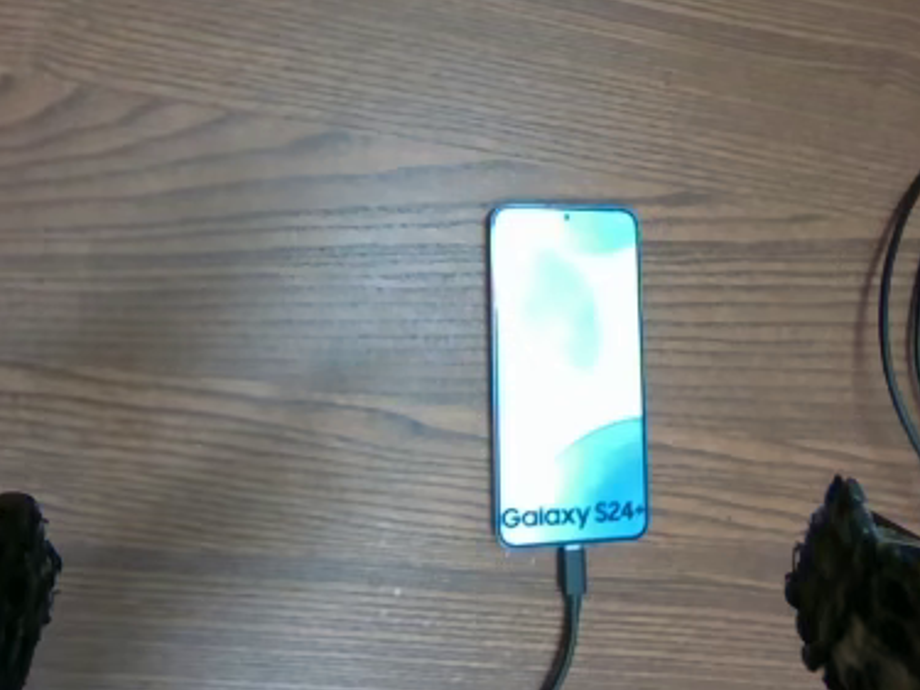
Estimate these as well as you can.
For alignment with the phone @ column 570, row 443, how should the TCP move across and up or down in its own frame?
right: 61 millimeters and down: 168 millimeters

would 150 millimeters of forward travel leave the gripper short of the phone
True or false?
true

